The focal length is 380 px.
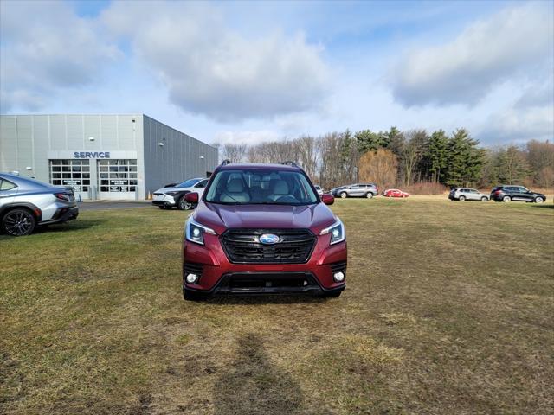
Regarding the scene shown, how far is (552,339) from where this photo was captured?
3.47 m

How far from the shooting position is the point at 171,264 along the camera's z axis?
6.28 metres

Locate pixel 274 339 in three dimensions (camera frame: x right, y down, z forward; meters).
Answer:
(-0.02, 1.19, 3.39)

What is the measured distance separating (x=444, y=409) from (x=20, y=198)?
9.67 m

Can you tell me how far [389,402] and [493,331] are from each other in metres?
1.79

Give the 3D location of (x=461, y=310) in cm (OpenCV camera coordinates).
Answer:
(207, 116, 421)

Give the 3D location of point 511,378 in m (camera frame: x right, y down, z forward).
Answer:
(1.73, 1.26, 2.77)

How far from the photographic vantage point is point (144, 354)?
309 cm

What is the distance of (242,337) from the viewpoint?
343 centimetres

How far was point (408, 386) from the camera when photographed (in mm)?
2646

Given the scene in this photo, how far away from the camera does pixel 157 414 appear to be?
2312mm

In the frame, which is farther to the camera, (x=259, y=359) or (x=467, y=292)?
(x=467, y=292)

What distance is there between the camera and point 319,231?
3.96m

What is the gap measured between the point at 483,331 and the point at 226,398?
8.49 feet

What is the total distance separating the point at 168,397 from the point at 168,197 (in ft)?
53.1

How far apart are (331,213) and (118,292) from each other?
283 cm

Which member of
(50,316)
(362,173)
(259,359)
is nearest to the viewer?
(259,359)

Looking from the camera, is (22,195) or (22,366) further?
(22,195)

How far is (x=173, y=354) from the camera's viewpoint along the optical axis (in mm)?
3096

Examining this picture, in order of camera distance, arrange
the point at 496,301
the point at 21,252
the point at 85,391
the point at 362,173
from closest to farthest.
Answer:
the point at 85,391
the point at 496,301
the point at 21,252
the point at 362,173

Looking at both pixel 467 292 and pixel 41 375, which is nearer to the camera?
pixel 41 375

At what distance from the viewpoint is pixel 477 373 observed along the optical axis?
2830 mm

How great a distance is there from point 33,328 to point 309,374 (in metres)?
2.67
